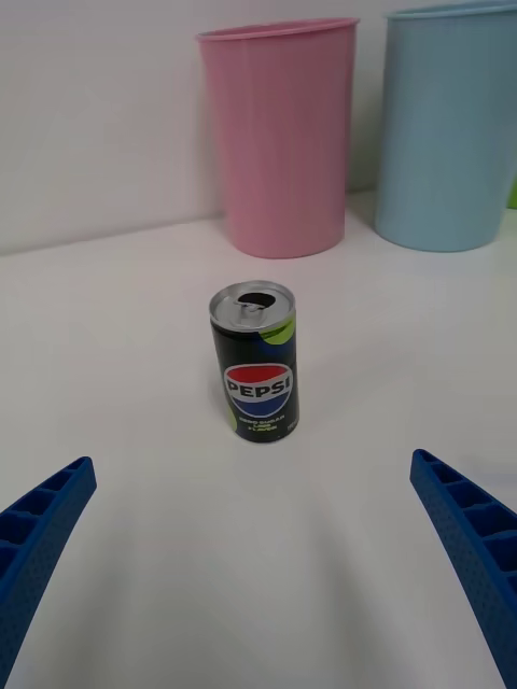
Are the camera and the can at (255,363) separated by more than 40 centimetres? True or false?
false
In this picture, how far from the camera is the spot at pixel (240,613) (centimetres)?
It's 21.8 centimetres away.
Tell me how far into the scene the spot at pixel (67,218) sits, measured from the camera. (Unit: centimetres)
Looks like 57.6 centimetres.
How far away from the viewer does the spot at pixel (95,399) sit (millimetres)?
Maybe 348 millimetres.
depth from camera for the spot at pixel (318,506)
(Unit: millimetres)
Depth: 259 millimetres.
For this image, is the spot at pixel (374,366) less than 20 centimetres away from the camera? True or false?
false
